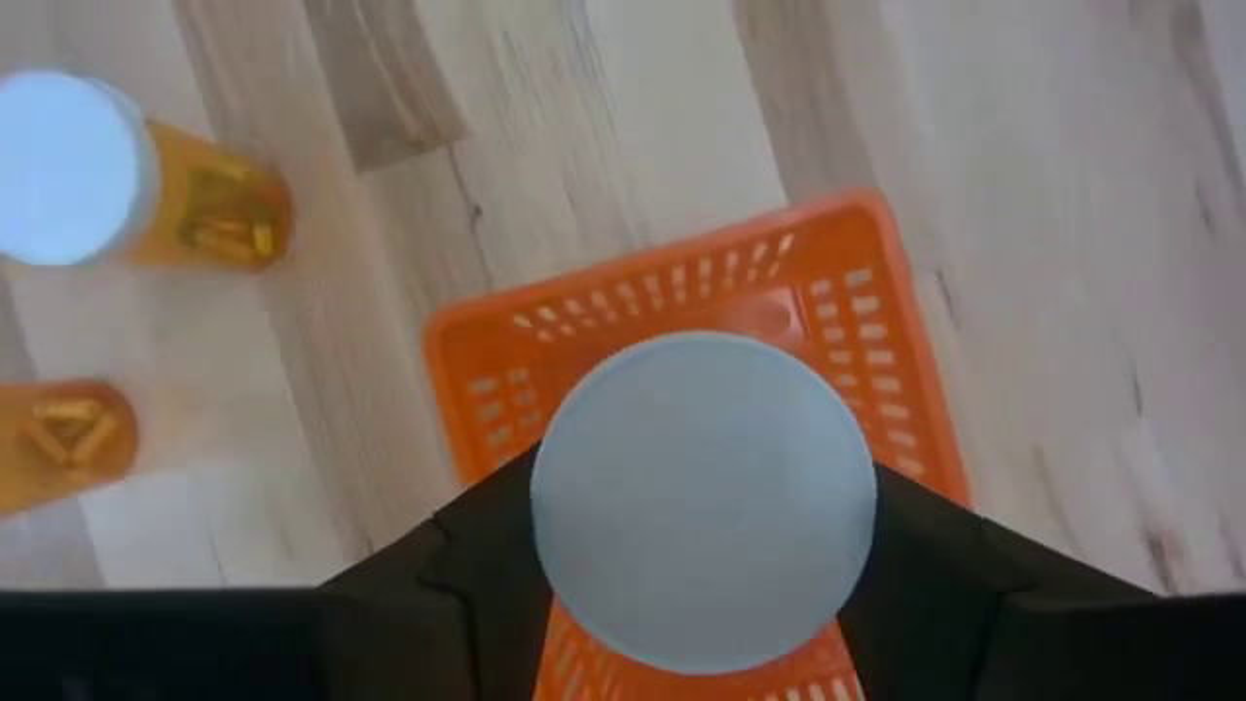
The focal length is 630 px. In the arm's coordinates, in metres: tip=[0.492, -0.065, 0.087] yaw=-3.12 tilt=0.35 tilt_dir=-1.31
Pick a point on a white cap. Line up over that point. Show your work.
White cap: pixel (80, 164)
Going straight down, the gripper lands at: (686, 461)
Error right in the image ≈ -0.140 m
Error up in the image ≈ 0.061 m
Image right, in the arm's axes = (cos(yaw), sin(yaw)) = (cos(-3.12), sin(-3.12)) = (-1.000, -0.022)
Image up, in the arm's axes = (-sin(yaw), cos(yaw)) = (0.022, -1.000)
Move = error right × image right + error up × image up = -0.140 × (-1.000, -0.022) + 0.061 × (0.022, -1.000) = (0.141, -0.058) m
New position = tip + move = (0.492, -0.065) + (0.141, -0.058) = (0.633, -0.123) m
Distance to move = √(0.141² + (-0.058)²) = 0.152 m
Lined up before the move (within 0.02 m)? 0.152 ≥ 0.02, so no
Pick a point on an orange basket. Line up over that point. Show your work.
Orange basket: pixel (793, 281)
Going straight down, the gripper lands at: (686, 461)
Error right in the image ≈ 0.032 m
Error up in the image ≈ 0.038 m
Image right, in the arm's axes = (cos(yaw), sin(yaw)) = (cos(-3.12), sin(-3.12)) = (-1.000, -0.022)
Image up, in the arm's axes = (-sin(yaw), cos(yaw)) = (0.022, -1.000)
Move = error right × image right + error up × image up = 0.032 × (-1.000, -0.022) + 0.038 × (0.022, -1.000) = (-0.031, -0.039) m
New position = tip + move = (0.492, -0.065) + (-0.031, -0.039) = (0.461, -0.104) m
Distance to move = √((-0.031)² + (-0.039)²) = 0.050 m
Lined up before the move (within 0.02 m)? 0.050 ≥ 0.02, so no
